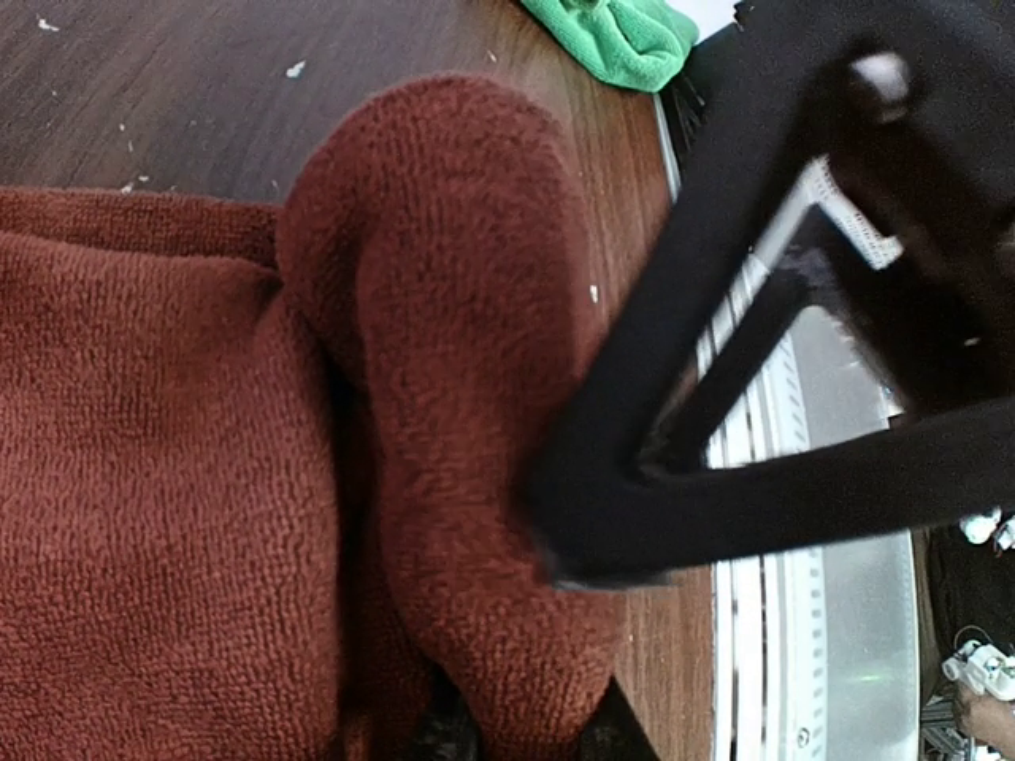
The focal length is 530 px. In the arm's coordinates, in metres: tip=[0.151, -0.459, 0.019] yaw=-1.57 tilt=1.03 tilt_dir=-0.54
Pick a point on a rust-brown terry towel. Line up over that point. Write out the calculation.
Rust-brown terry towel: at (199, 609)
Going straight down, the gripper lands at: (473, 665)
Offset right in the picture ≈ -0.061 m
Offset up in the picture ≈ 0.009 m
Picture right, in the arm's axes = (cos(yaw), sin(yaw)) = (cos(-1.57), sin(-1.57)) = (0.001, -1.000)
Picture up, in the arm's axes = (-sin(yaw), cos(yaw)) = (1.000, 0.001)
Move = offset right · picture right + offset up · picture up = -0.061 · (0.001, -1.000) + 0.009 · (1.000, 0.001) = (0.009, 0.061) m
New position = tip + move = (0.151, -0.459) + (0.009, 0.061) = (0.160, -0.398) m
Length of the move = √(0.009² + 0.061²) = 0.062 m
Lined up already (within 0.02 m)? 0.062 ≥ 0.02, so no
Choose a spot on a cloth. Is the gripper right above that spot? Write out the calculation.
Cloth: at (631, 43)
Going straight down, the gripper lands at: (473, 665)
Offset right in the picture ≈ 0.070 m
Offset up in the picture ≈ 0.284 m
Picture right, in the arm's axes = (cos(yaw), sin(yaw)) = (cos(-1.57), sin(-1.57)) = (0.001, -1.000)
Picture up, in the arm's axes = (-sin(yaw), cos(yaw)) = (1.000, 0.001)
Move = offset right · picture right + offset up · picture up = 0.070 · (0.001, -1.000) + 0.284 · (1.000, 0.001) = (0.284, -0.070) m
New position = tip + move = (0.151, -0.459) + (0.284, -0.070) = (0.435, -0.529) m
Length of the move = √(0.284² + (-0.070)²) = 0.292 m
Lined up (within 0.02 m)? 0.292 ≥ 0.02, so no
